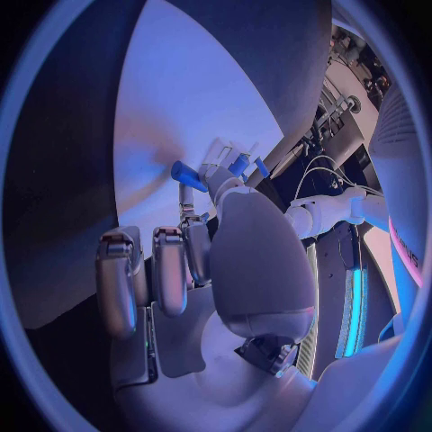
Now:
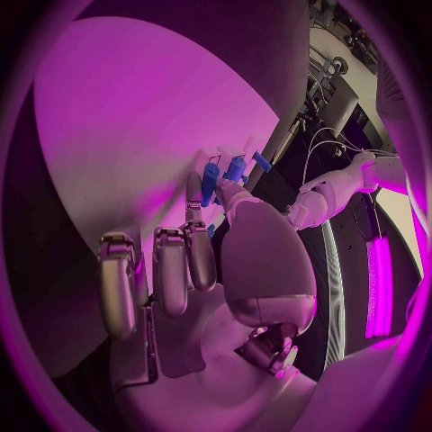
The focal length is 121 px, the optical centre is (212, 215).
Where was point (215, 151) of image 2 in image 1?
[228, 143]
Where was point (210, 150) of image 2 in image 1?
[224, 141]
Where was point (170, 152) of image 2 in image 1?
[197, 131]
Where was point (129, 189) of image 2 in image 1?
[161, 146]
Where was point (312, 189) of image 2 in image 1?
[302, 205]
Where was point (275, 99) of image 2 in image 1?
[283, 117]
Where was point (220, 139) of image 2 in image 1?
[233, 135]
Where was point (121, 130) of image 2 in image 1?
[174, 100]
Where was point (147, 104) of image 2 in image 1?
[195, 90]
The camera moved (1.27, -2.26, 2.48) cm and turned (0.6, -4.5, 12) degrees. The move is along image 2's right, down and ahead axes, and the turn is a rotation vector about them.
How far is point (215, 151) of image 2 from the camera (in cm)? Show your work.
Same point in image 1: (228, 143)
Lens distortion: too large to triangulate
Estimated depth ≈ 11.8 cm
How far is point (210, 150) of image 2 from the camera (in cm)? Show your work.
Same point in image 1: (224, 141)
Lens distortion: too large to triangulate
Estimated depth ≈ 11.4 cm
